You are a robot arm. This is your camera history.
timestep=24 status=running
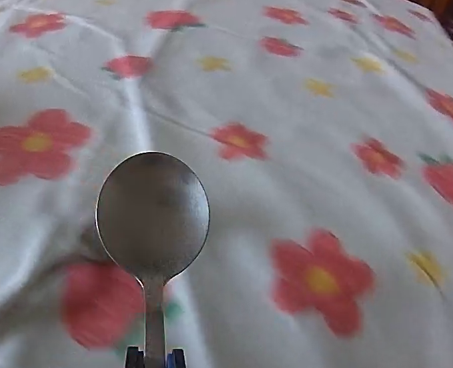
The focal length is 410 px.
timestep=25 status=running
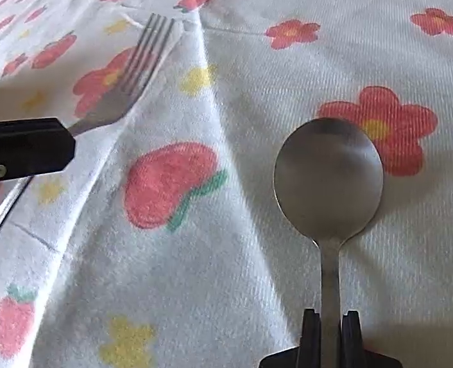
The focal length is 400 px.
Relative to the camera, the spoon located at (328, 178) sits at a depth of 141 mm.
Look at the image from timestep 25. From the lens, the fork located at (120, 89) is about 250 mm away.
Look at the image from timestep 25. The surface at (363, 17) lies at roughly 231 mm from the camera.
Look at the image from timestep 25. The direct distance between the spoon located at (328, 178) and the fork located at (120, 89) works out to 165 mm.
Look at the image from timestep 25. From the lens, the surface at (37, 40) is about 376 mm away.
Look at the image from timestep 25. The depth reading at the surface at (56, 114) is 259 mm.
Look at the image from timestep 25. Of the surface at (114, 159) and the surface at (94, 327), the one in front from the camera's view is the surface at (94, 327).
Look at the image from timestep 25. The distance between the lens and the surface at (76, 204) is 198 mm.
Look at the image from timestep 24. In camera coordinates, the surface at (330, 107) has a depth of 296 mm.
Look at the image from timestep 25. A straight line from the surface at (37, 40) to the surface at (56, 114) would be 183 mm long.
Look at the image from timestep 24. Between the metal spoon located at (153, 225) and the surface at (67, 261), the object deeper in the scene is the surface at (67, 261).
